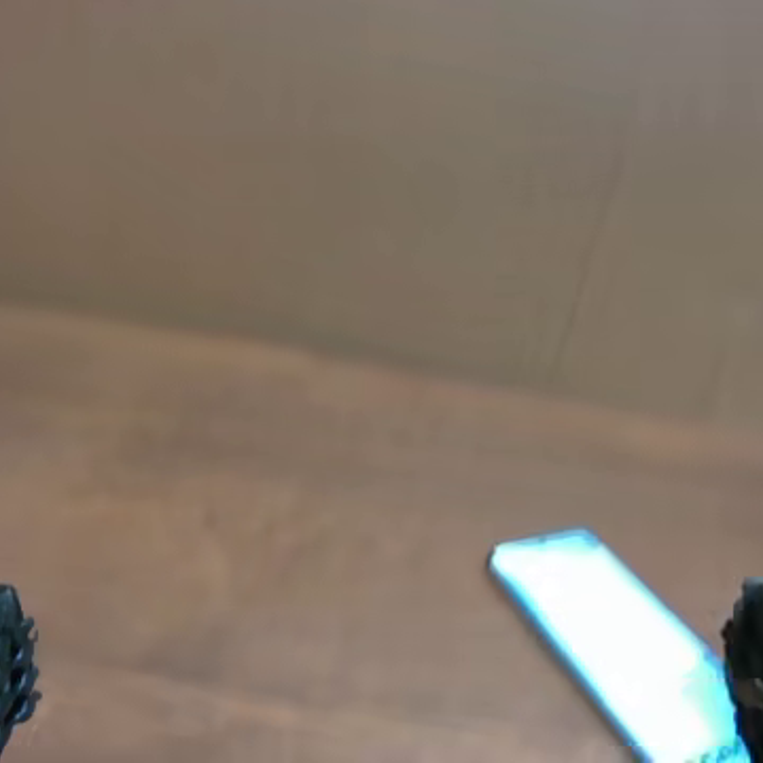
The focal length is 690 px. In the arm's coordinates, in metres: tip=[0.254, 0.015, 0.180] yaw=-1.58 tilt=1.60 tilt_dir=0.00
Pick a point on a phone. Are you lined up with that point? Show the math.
Phone: at (641, 660)
Spot straight below the gripper: below the picture
Offset right in the picture ≈ 0.172 m
Offset up in the picture ≈ 0.183 m
Picture right, in the arm's axes = (cos(yaw), sin(yaw)) = (cos(-1.58), sin(-1.58)) = (-0.009, -1.000)
Picture up, in the arm's axes = (-sin(yaw), cos(yaw)) = (1.000, -0.009)
Move = offset right × picture right + offset up × picture up = 0.172 × (-0.009, -1.000) + 0.183 × (1.000, -0.009) = (0.181, -0.174) m
Target = tip + move = (0.254, 0.015) + (0.181, -0.174) = (0.435, -0.159) m
Distance to move = √(0.181² + (-0.174)²) = 0.251 m
Lined up (within 0.02 m)? 0.251 ≥ 0.02, so no
